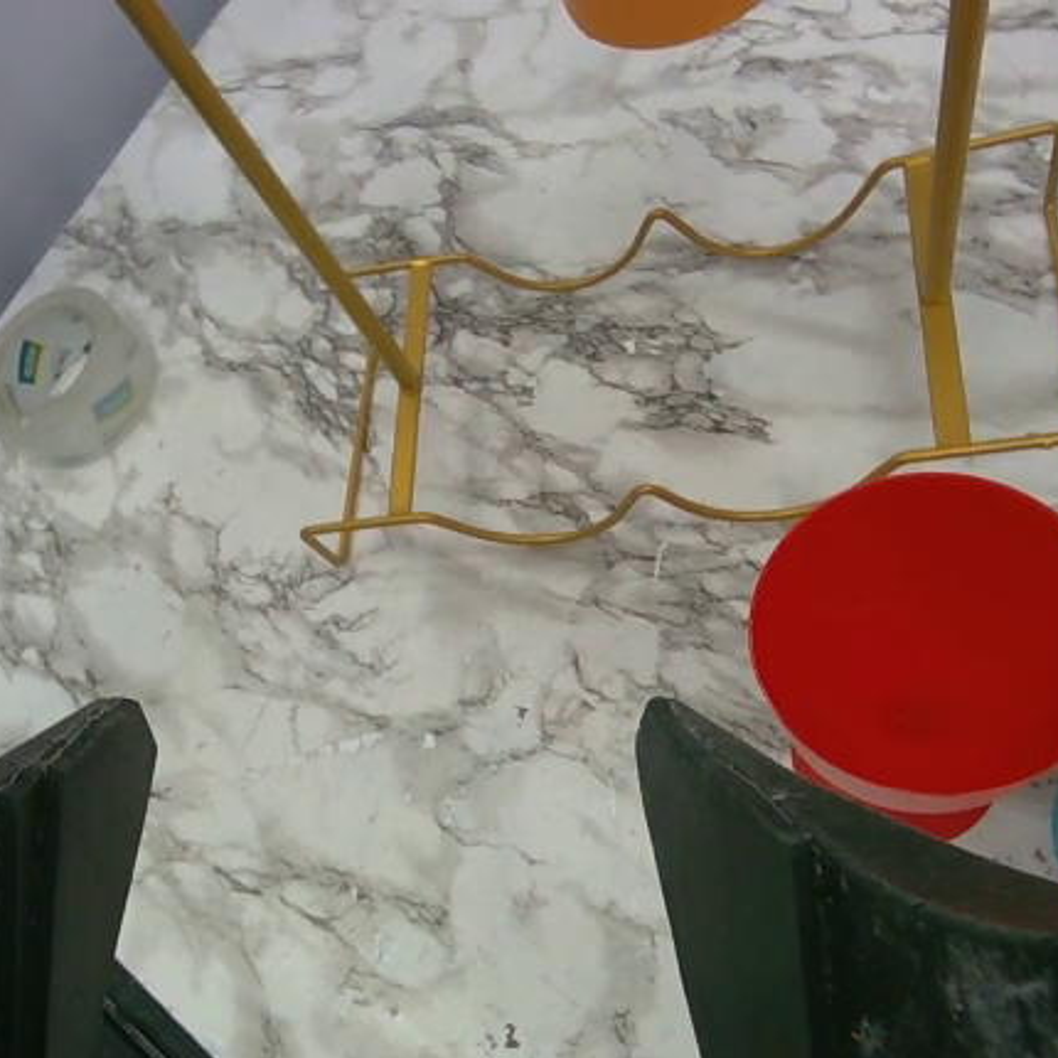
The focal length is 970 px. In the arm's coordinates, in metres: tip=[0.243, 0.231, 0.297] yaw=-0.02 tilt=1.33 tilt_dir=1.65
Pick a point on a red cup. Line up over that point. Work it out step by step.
Red cup: at (941, 626)
Going straight down, the gripper lands at: (681, 921)
Offset right in the image ≈ 0.102 m
Offset up in the image ≈ 0.064 m
Image right, in the arm's axes = (cos(yaw), sin(yaw)) = (cos(-0.02), sin(-0.02)) = (1.000, -0.020)
Image up, in the arm's axes = (-sin(yaw), cos(yaw)) = (0.020, 1.000)
Move = offset right × image right + offset up × image up = 0.102 × (1.000, -0.020) + 0.064 × (0.020, 1.000) = (0.103, 0.062) m
Goal = tip + move = (0.243, 0.231) + (0.103, 0.062) = (0.346, 0.293) m
Distance to move = √(0.103² + 0.062²) = 0.120 m
Lined up before moving (within 0.02 m)? 0.120 ≥ 0.02, so no
